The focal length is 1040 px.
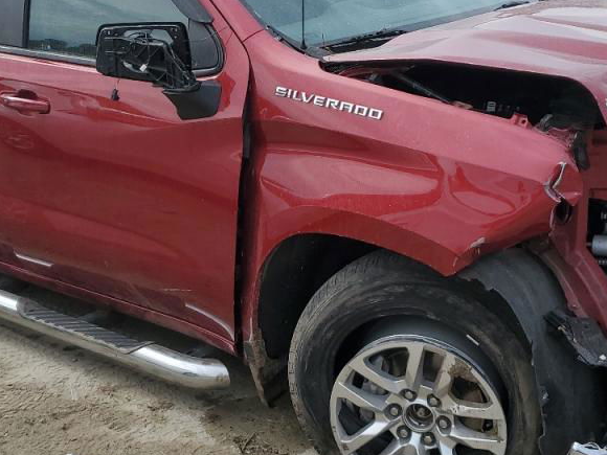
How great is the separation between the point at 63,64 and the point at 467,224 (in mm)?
1714

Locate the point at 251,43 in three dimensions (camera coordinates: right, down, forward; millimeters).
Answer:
(-164, -582, 3286)

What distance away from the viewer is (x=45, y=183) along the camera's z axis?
389 cm

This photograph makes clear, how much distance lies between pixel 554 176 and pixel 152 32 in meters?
1.34

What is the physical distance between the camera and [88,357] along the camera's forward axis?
4.46 metres

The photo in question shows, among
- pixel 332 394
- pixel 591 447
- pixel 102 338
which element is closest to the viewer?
pixel 591 447

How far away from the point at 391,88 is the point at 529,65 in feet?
1.35

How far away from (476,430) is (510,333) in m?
0.36

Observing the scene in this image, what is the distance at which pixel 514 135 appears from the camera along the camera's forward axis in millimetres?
2809

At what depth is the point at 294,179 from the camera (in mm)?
3198

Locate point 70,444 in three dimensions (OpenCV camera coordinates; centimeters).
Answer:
(-84, 78, 371)

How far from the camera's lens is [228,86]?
329 cm

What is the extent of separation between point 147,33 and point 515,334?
144 cm

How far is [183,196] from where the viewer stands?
346cm

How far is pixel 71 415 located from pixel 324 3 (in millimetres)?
1801

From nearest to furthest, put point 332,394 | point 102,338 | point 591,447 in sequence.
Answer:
point 591,447
point 332,394
point 102,338

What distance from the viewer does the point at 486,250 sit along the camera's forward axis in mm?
2813

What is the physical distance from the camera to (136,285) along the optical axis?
378 centimetres

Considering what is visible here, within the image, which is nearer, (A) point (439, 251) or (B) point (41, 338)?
(A) point (439, 251)

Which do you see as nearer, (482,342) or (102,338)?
(482,342)

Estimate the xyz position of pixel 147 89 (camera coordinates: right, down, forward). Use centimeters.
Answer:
(-53, -47, 349)

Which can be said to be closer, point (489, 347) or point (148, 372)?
point (489, 347)

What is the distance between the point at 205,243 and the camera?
136 inches
